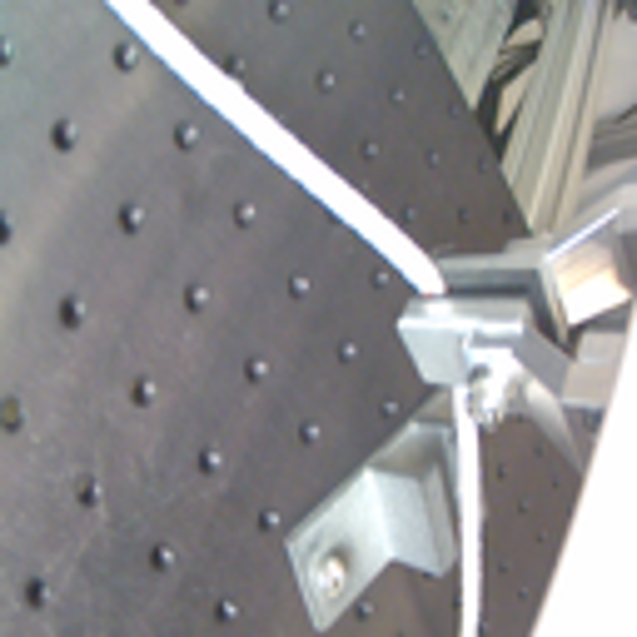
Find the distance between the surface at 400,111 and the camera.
7.8 in.
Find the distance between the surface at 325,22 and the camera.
7.0 in.
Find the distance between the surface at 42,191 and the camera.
4.7 in.
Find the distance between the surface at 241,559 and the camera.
5.9 in.
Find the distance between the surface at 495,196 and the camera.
9.2 in.
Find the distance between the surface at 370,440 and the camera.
7.1 in.
